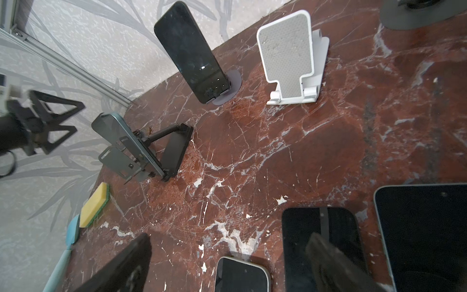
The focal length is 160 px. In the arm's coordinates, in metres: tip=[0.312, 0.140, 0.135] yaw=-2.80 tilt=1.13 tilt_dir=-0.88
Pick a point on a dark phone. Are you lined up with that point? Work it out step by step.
Dark phone: at (303, 227)
Going straight down, the gripper lands at: (289, 247)
Gap right in the image ≈ 0.018 m
Gap up in the image ≈ 0.017 m
Image right, in the arm's axes = (cos(yaw), sin(yaw)) = (cos(-2.80), sin(-2.80)) = (-0.942, -0.335)
Image up, in the arm's axes = (-sin(yaw), cos(yaw)) = (0.335, -0.942)
Move = gap right * image right + gap up * image up = 0.018 * (-0.942, -0.335) + 0.017 * (0.335, -0.942) = (-0.011, -0.022) m
New position = tip + move = (0.312, 0.140) + (-0.011, -0.022) = (0.301, 0.118) m
Distance to move = sqrt((-0.011)^2 + (-0.022)^2) = 0.025 m
Lined up (within 0.02 m)? 0.025 >= 0.02, so no
